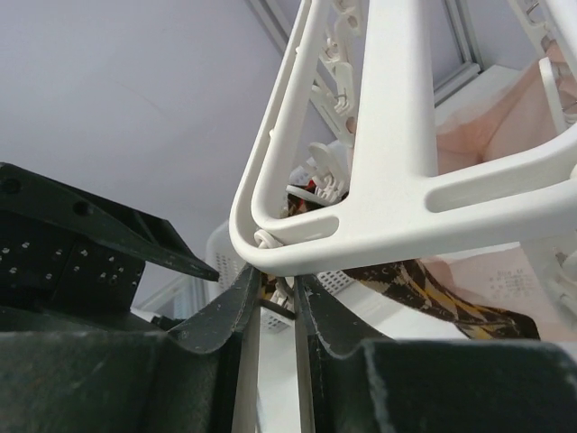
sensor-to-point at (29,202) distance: 17.4 cm
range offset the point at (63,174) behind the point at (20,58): 11.5 cm
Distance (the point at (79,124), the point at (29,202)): 54.2 cm
